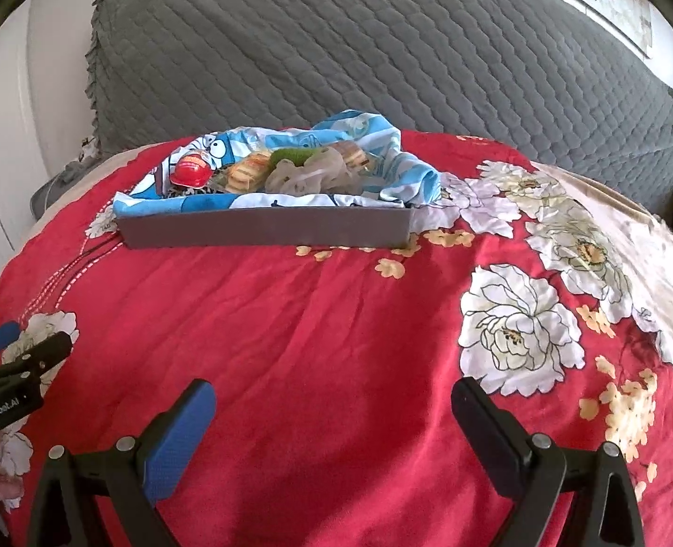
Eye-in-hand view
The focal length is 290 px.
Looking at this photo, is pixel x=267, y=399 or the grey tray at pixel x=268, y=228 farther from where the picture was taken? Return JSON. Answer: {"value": "grey tray at pixel x=268, y=228"}
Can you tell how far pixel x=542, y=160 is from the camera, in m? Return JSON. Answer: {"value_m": 0.554}
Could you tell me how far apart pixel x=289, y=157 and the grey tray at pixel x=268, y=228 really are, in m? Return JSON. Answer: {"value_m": 0.085}
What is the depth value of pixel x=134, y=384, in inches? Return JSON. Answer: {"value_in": 5.5}
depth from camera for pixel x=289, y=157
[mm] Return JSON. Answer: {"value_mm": 267}
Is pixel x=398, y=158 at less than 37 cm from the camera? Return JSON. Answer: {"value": true}
